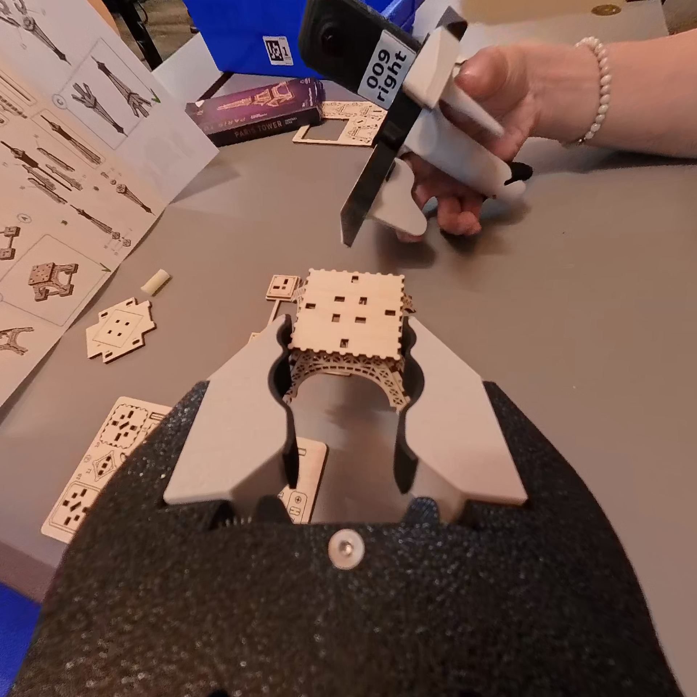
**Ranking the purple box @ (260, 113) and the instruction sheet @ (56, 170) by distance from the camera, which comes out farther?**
The purple box.

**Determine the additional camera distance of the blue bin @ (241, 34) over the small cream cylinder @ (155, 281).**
Approx. 0.146 metres.

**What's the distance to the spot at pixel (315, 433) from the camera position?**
Approx. 0.191 metres.

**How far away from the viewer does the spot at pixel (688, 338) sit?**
Approx. 0.187 metres.

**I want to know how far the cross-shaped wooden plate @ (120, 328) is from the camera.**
Approx. 0.251 metres.

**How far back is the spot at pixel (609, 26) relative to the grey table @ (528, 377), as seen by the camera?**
Approx. 0.191 metres.

